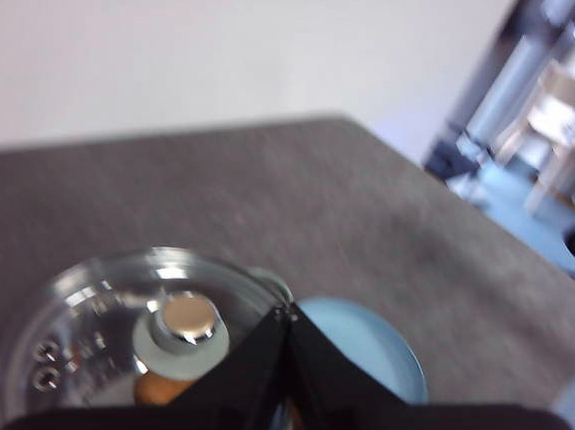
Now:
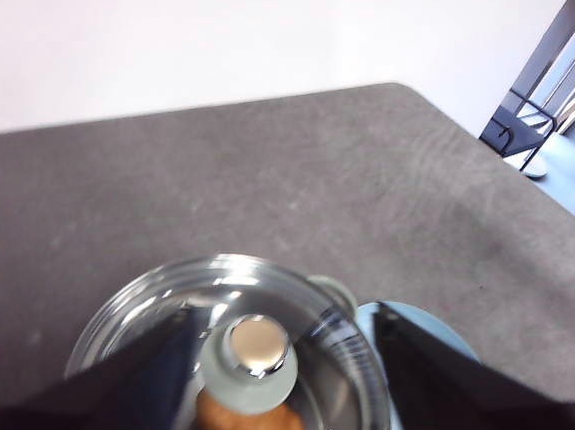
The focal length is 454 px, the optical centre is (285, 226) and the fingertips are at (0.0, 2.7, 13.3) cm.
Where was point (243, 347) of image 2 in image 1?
[175, 319]
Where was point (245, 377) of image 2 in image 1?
[179, 348]
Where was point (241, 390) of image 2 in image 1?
[175, 360]
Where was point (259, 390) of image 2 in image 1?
[192, 359]
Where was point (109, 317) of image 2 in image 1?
[45, 305]
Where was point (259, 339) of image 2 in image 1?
[190, 312]
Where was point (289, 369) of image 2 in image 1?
[220, 341]
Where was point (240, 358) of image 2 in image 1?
[172, 328]
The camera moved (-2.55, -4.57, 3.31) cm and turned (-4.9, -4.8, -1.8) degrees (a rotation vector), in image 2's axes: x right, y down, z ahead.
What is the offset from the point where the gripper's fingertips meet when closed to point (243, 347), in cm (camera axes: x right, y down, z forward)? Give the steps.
In image 1: (175, 319)
Lens distortion: small
With the camera's turn undone = (175, 319) rotated by (4.9, 4.8, 1.8) degrees = (214, 275)
Shift in y = 275 − 347 = -72 px
Pixels from centre = 275 − 226 = 49 px
Depth = (focal length × move down − pixels from centre × move ahead) ÷ shift = (454 × (-4.57) − 49 × 3.31) ÷ (-72) = (-2074.78 − 162.19) ÷ (-72) = -2236.97 ÷ (-72) = 31.1 cm
Right of the camera = (x − centre x) × depth ÷ focal length = (243 − 285) × 31.1 ÷ 454 = -2.9 cm
Down from the camera = (y − centre y) × depth ÷ focal length = (347 − 226) × 31.1 ÷ 454 = 8.3 cm
Offset = (right, down, depth) − fingertips = (-2.9, 8.3, 31.1) − (0.0, 2.7, 13.3) = (-2.9, 5.6, 17.8) cm
Between the fingers? no
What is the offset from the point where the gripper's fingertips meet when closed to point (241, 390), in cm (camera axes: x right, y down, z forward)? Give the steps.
In image 1: (175, 360)
Lens distortion: small
With the camera's turn undone = (175, 360) rotated by (4.9, 4.8, 1.8) degrees = (213, 314)
Shift in y = 314 − 390 = -76 px
Pixels from centre = 314 − 226 = 88 px
Depth = (focal length × move down − pixels from centre × move ahead) ÷ shift = (454 × (-4.57) − 88 × 3.31) ÷ (-76) = (-2074.78 − 291.28) ÷ (-76) = -2366.06 ÷ (-76) = 31.1 cm
Right of the camera = (x − centre x) × depth ÷ focal length = (241 − 285) × 31.1 ÷ 454 = -3.0 cm
Down from the camera = (y − centre y) × depth ÷ focal length = (390 − 226) × 31.1 ÷ 454 = 11.2 cm
Offset = (right, down, depth) − fingertips = (-3.0, 11.2, 31.1) − (0.0, 2.7, 13.3) = (-3.0, 8.5, 17.8) cm
Between the fingers? no
